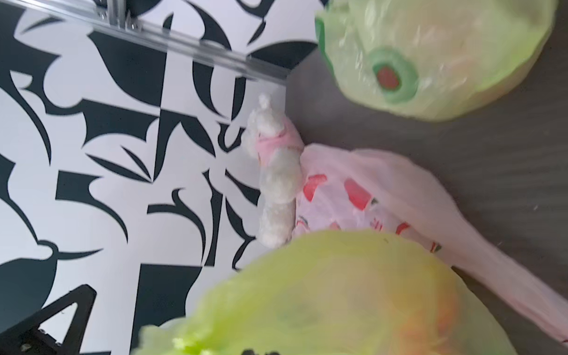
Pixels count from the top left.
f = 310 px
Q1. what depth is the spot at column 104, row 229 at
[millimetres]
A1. Estimated at 628 mm.

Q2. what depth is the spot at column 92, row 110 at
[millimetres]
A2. Estimated at 642 mm.

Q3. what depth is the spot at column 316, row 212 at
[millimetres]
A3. Estimated at 504 mm.

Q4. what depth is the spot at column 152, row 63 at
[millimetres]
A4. Estimated at 708 mm.

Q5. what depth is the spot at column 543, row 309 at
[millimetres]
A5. Estimated at 268 mm.

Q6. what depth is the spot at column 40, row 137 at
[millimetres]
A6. Estimated at 596 mm.

